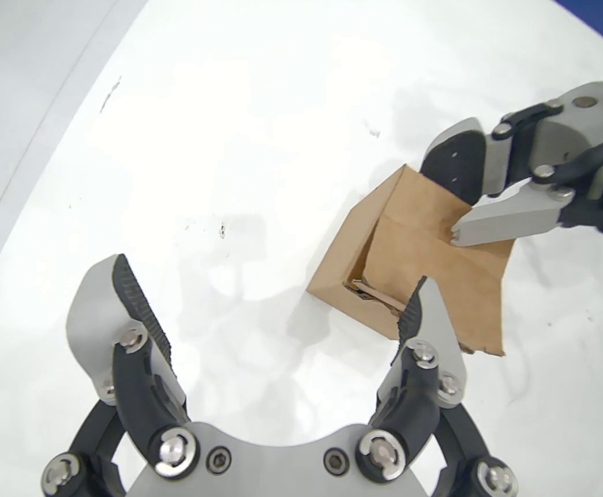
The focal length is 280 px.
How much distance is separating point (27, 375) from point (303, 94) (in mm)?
312

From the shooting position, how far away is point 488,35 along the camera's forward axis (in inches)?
12.00

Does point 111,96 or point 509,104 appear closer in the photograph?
point 111,96

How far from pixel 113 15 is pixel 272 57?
3.954 ft

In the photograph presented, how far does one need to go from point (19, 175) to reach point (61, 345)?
3.337 ft

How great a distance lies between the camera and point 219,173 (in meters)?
0.22

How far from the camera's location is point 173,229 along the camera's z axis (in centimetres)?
20.7

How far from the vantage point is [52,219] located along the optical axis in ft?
0.62

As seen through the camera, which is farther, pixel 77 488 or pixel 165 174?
pixel 165 174

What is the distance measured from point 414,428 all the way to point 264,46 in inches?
11.74

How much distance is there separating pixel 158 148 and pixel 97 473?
219 mm

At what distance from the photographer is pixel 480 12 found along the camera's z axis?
30.9 cm

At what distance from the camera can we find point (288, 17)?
262 millimetres

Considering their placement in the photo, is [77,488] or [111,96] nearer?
[77,488]

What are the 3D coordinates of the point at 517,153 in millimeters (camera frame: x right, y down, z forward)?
(128, -56, 171)

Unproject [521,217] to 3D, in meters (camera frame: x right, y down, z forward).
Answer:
(0.106, -0.015, 0.139)

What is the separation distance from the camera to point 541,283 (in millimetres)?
263

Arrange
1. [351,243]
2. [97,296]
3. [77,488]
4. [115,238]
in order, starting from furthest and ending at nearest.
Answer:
1. [115,238]
2. [351,243]
3. [97,296]
4. [77,488]

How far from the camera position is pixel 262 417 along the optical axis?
194 mm

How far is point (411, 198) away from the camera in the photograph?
0.16 metres

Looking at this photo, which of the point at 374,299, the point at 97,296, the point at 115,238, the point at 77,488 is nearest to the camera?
the point at 77,488

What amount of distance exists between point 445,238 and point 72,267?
25.2 cm

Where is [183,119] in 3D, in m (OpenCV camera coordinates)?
(-0.097, -0.107, 0.225)
